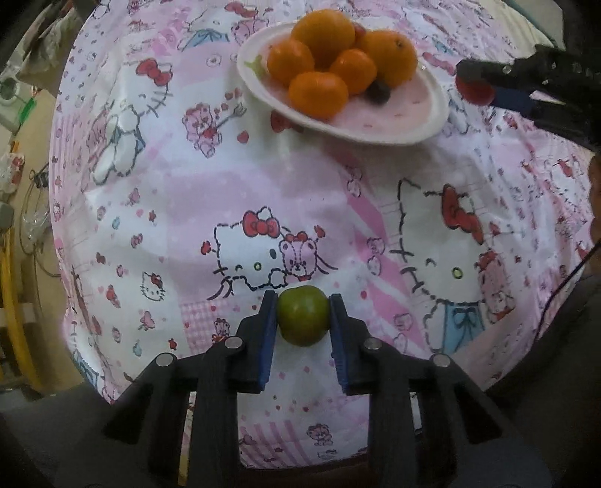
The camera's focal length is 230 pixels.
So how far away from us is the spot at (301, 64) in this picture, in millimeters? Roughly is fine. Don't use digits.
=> one hundred forty-three millimetres
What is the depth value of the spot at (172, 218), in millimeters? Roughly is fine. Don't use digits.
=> one hundred twenty-nine millimetres
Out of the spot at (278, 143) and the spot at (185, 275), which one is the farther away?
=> the spot at (278, 143)
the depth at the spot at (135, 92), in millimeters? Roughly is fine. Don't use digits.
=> one hundred twenty-four millimetres
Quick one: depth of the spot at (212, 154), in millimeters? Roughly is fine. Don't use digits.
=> one hundred forty-seven millimetres
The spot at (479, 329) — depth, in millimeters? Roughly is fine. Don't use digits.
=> one hundred thirty-two millimetres
